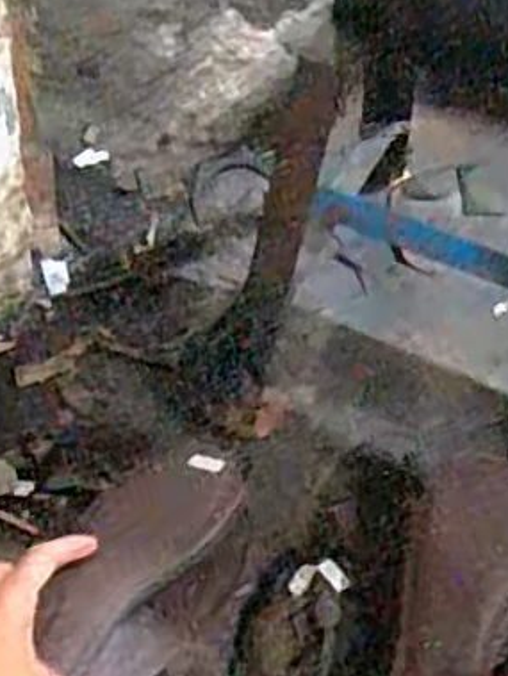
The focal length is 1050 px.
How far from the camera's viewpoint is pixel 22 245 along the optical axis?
82.6cm

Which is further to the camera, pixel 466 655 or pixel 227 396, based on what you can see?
pixel 227 396

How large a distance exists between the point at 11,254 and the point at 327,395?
0.27 m

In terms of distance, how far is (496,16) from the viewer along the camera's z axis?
0.93m

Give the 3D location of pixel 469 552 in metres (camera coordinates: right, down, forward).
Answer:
(0.154, 0.151, 0.764)

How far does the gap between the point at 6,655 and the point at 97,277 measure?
0.42 m

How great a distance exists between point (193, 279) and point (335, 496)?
0.23 m

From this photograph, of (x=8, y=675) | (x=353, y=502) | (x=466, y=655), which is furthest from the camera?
(x=353, y=502)

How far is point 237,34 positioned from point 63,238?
363 mm

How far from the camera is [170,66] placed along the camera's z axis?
109.3 cm

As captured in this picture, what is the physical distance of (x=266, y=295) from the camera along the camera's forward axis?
878 mm

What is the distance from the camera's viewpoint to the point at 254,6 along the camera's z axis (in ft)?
3.81

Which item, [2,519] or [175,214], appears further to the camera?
[175,214]

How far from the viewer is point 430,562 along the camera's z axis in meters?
0.76

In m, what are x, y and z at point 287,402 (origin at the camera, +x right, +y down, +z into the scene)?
(0.027, 0.050, 0.836)

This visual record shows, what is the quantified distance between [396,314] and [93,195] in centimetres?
30.5

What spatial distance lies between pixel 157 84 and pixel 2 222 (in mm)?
351

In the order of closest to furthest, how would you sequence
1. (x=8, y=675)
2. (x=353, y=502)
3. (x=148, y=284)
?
(x=8, y=675)
(x=353, y=502)
(x=148, y=284)

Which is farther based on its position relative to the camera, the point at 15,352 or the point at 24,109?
the point at 15,352

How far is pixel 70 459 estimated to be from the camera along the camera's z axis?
801 millimetres

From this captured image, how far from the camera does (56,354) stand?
85.1 centimetres

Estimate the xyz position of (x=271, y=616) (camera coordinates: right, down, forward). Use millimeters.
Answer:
(12, 184, 722)

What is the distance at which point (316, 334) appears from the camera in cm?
87.2
